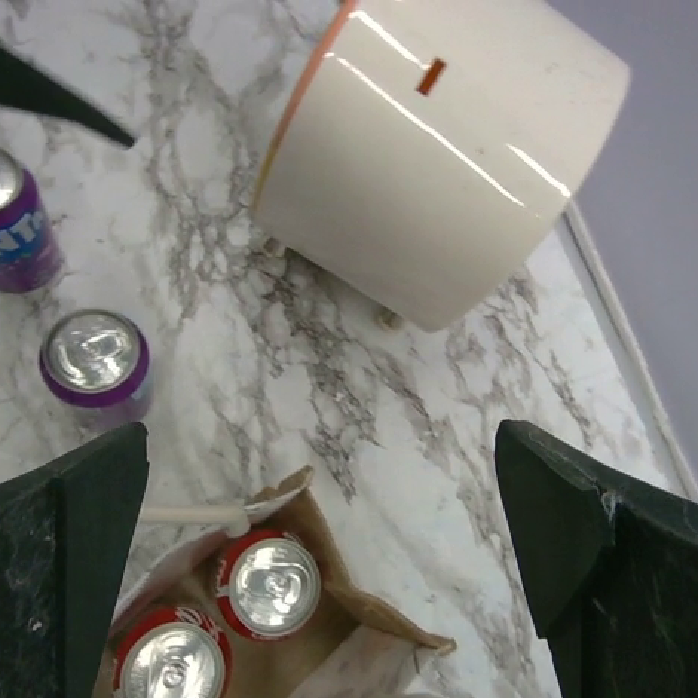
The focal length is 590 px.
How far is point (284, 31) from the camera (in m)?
0.616
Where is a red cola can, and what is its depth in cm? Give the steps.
Position in the image: (173, 669)
Edges: (118, 660), (230, 660)
Size in the image = 230 − 118 = 112 px
Actual size ≈ 6.0 cm
Distance = focal length × actual size / size in the image = 590 × 6.0 / 112 = 31.6 cm
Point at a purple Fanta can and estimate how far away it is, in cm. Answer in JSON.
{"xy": [94, 355], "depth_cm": 35.2}
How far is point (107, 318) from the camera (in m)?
0.362
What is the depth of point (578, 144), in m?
0.338
